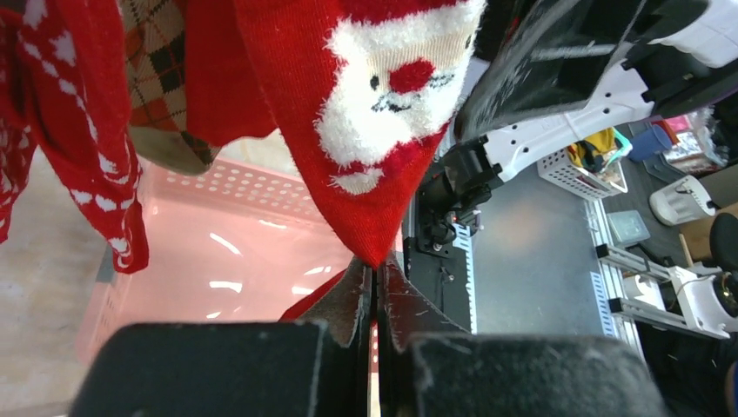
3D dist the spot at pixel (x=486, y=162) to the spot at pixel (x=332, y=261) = 25.0cm
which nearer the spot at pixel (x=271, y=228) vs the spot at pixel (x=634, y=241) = The spot at pixel (x=271, y=228)
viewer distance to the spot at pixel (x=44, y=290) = 34.2cm
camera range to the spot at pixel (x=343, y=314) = 8.2cm
